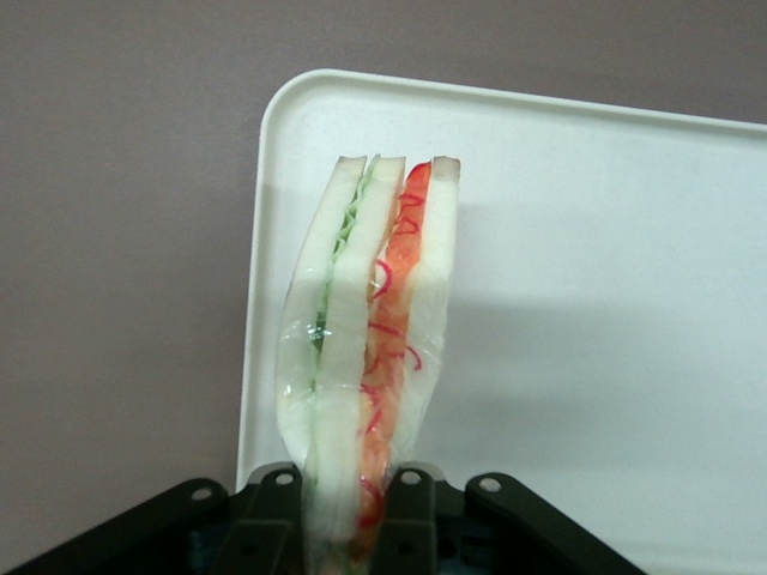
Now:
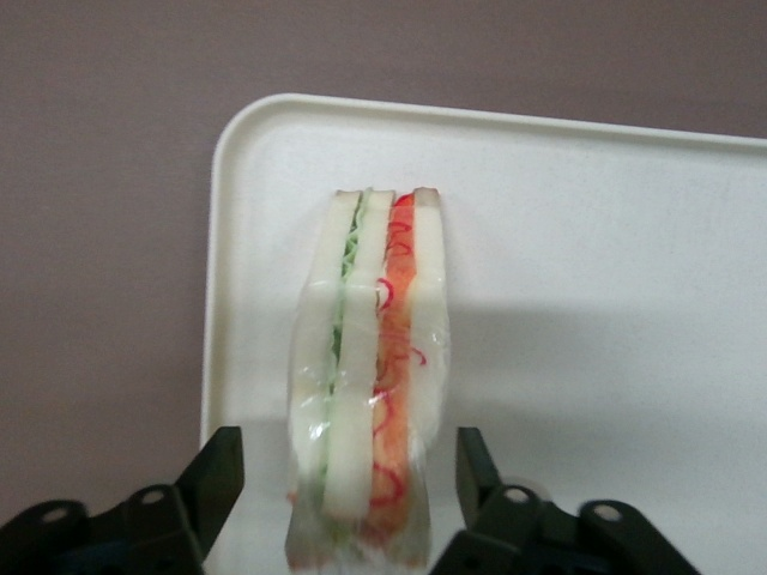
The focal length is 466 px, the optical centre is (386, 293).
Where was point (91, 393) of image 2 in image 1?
[147, 328]
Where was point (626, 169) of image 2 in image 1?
[614, 144]
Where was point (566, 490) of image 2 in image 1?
[552, 419]
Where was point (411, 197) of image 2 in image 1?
[428, 166]
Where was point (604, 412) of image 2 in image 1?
[587, 353]
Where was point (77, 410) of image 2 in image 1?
[134, 342]
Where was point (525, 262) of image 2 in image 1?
[525, 222]
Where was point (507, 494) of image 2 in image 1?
on the gripper
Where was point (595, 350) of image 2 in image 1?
[581, 300]
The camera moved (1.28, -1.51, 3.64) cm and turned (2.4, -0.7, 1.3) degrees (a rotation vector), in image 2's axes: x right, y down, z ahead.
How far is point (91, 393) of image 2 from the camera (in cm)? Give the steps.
Same point in image 1: (147, 328)
Lens distortion: small
Corrected for the turn = (147, 328) rotated by (-2.4, 0.7, -1.3) degrees = (154, 353)
Shift in x = 154 - 91 = 63 px
Pixels from centre = 154 - 386 = -232 px
Depth = (focal length · move right - pixels from centre · move ahead) / shift = (466 · 1.28 - (-232) · 3.64) / 63 = (596.48 - (-844.48)) / 63 = 1440.96 / 63 = 22.9 cm
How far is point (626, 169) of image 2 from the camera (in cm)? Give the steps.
Same point in image 1: (614, 144)
Lens distortion: small
Corrected for the turn = (614, 144) rotated by (-2.4, 0.7, -1.3) degrees = (615, 159)
Shift in x = 615 - 626 = -11 px
Pixels from centre = 615 - 386 = 229 px
Depth = (focal length · move right - pixels from centre · move ahead) / shift = (466 · 1.28 - 229 · 3.64) / (-11) = (596.48 - 833.56) / (-11) = -237.08 / (-11) = 21.6 cm
